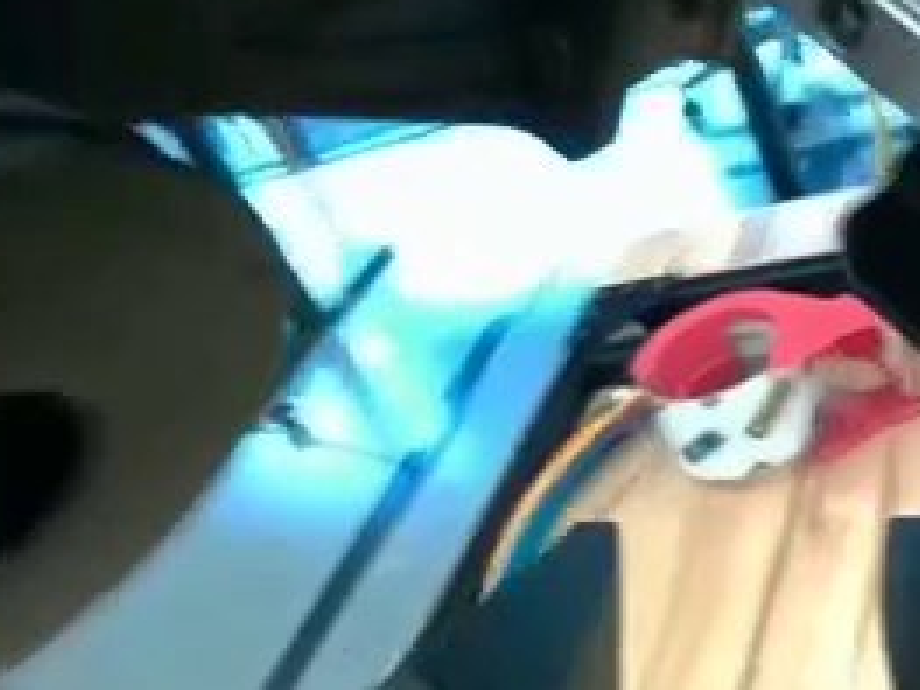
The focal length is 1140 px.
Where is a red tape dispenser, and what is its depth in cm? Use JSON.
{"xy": [767, 369], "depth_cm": 52.8}
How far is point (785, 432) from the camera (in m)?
0.540
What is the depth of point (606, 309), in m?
0.702
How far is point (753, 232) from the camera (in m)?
0.740
